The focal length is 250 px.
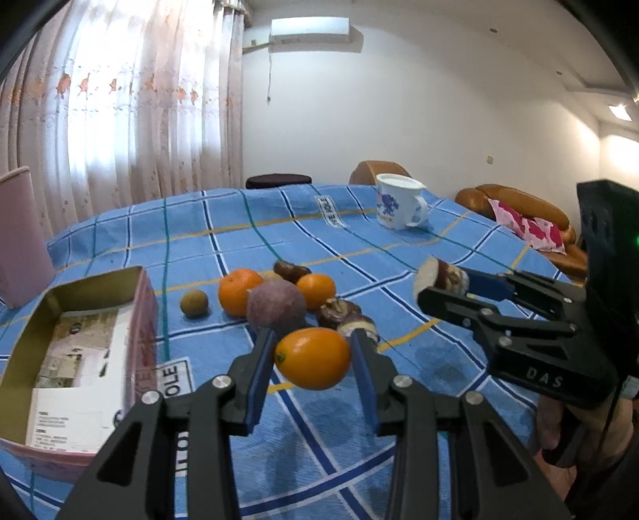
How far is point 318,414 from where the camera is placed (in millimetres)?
139

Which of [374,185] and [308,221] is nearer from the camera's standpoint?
[308,221]

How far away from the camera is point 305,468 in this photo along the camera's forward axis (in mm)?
104

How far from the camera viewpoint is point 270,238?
0.39 m

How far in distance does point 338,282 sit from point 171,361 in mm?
195

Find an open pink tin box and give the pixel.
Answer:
[80,343]

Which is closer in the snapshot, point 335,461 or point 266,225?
point 335,461

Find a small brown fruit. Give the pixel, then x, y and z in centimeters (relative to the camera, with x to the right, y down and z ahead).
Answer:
(193, 303), at (-11.2, 2.9, 21.1)

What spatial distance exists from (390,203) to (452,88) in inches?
109.24

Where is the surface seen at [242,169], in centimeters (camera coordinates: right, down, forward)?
(-74.1, -110.6, 234.9)

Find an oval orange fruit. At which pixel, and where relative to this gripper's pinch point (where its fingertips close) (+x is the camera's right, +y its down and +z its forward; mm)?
[312, 359], offset (0, 4, -25)

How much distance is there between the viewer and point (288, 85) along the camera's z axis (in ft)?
6.47

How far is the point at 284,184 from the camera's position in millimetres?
1962

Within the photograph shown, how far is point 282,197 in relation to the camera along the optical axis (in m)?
0.46

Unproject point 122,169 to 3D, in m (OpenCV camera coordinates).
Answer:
(-1.000, -0.548, 0.910)

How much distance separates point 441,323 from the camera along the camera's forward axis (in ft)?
0.71

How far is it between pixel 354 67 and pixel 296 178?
140.3cm

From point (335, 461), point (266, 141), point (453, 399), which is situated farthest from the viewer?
point (266, 141)

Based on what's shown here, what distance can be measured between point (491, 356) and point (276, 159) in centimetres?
264.4

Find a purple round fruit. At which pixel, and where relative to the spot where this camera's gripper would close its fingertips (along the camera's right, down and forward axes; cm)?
(276,307), offset (-2.6, -1.1, 4.4)

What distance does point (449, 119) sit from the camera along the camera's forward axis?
2.01 metres
